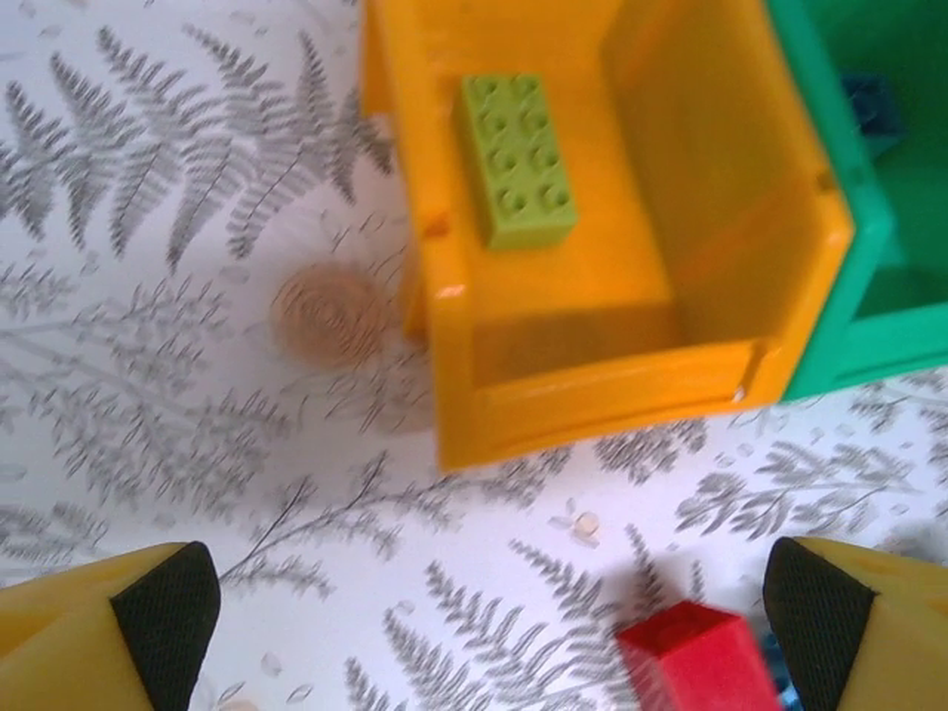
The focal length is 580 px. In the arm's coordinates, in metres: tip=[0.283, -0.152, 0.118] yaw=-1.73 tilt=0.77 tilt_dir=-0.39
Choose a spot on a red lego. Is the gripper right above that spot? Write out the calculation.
Red lego: pixel (698, 659)
Spot straight below the gripper: (420, 549)
Offset right in the picture ≈ 0.080 m
Offset up in the picture ≈ -0.032 m
Picture right, in the arm's axes = (cos(yaw), sin(yaw)) = (cos(-1.73), sin(-1.73)) = (-0.159, -0.987)
Picture up, in the arm's axes = (-sin(yaw), cos(yaw)) = (0.987, -0.159)
Move = offset right × picture right + offset up × picture up = 0.080 × (-0.159, -0.987) + (-0.032) × (0.987, -0.159) = (-0.044, -0.074) m
Target = tip + move = (0.283, -0.152) + (-0.044, -0.074) = (0.239, -0.226) m
Distance to move = √((-0.044)² + (-0.074)²) = 0.086 m
Lined up (within 0.02 m)? 0.086 ≥ 0.02, so no
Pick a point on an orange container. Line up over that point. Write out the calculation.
Orange container: pixel (593, 400)
Spot straight below the gripper: (420, 549)
Offset right in the picture ≈ 0.048 m
Offset up in the picture ≈ 0.043 m
Picture right, in the arm's axes = (cos(yaw), sin(yaw)) = (cos(-1.73), sin(-1.73)) = (-0.159, -0.987)
Picture up, in the arm's axes = (-sin(yaw), cos(yaw)) = (0.987, -0.159)
Move = offset right × picture right + offset up × picture up = 0.048 × (-0.159, -0.987) + 0.043 × (0.987, -0.159) = (0.035, -0.054) m
Target = tip + move = (0.283, -0.152) + (0.035, -0.054) = (0.318, -0.206) m
Distance to move = √(0.035² + (-0.054)²) = 0.064 m
Lined up already (within 0.02 m)? 0.064 ≥ 0.02, so no
